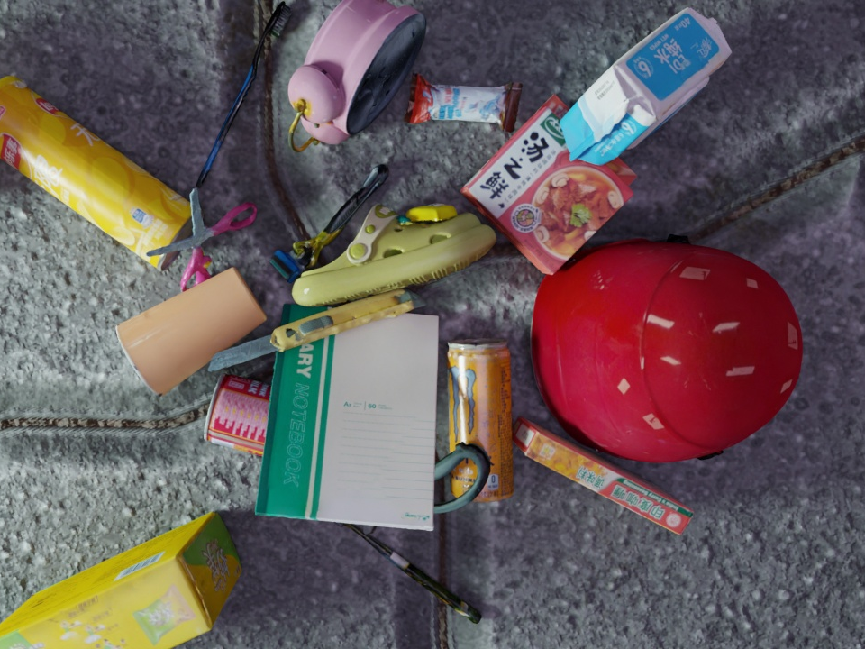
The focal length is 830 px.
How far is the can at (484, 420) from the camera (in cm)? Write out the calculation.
Opposite edges: (478, 339), (482, 501)
Real size across the line of sight ≈ 15.0 cm
Size in the image = sqrt((482 - 478)^2 + (501 - 339)^2) = 162 px
Distance from the camera = focal length * real size / size in the image = 830 * 15.0 / 162 = 76.9 cm
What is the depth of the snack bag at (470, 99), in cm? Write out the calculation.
Opposite edges: (409, 97), (518, 108)
Real size across the line of sight ≈ 10.0 cm
Size in the image = sqrt((518 - 409)^2 + (108 - 97)^2) = 110 px
Distance from the camera = focal length * real size / size in the image = 830 * 10.0 / 110 = 75.5 cm
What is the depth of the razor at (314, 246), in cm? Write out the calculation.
Opposite edges: (274, 268), (389, 170)
Real size across the line of sight ≈ 14.2 cm
Size in the image = sqrt((389 - 274)^2 + (268 - 170)^2) = 151 px
Distance from the camera = focal length * real size / size in the image = 830 * 14.2 / 151 = 78.1 cm
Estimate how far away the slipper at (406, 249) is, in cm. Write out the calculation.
Opposite edges: (292, 286), (496, 237)
Real size across the line of sight ≈ 18.9 cm
Size in the image = sqrt((496 - 292)^2 + (286 - 237)^2) = 210 px
Distance from the camera = focal length * real size / size in the image = 830 * 18.9 / 210 = 74.7 cm
